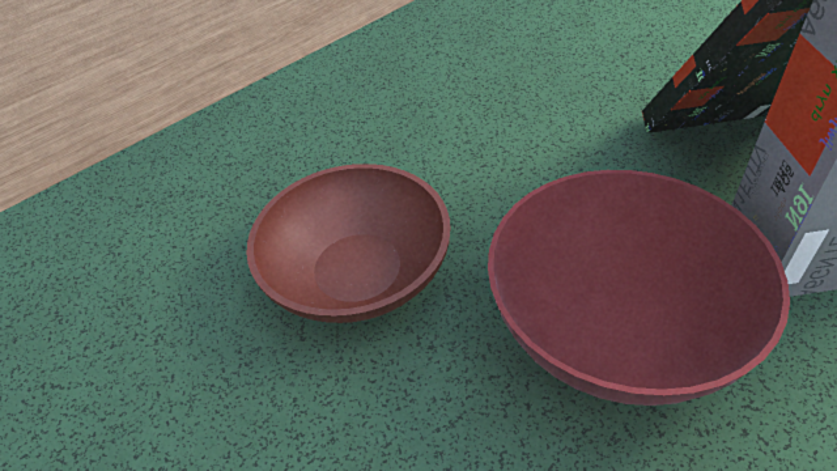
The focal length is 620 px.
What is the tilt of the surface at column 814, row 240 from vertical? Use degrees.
~0 degrees
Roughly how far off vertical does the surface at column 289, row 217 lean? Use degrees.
~36 degrees
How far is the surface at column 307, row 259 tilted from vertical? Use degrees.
~60 degrees
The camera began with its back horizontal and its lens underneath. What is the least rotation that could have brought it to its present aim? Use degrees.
~43 degrees
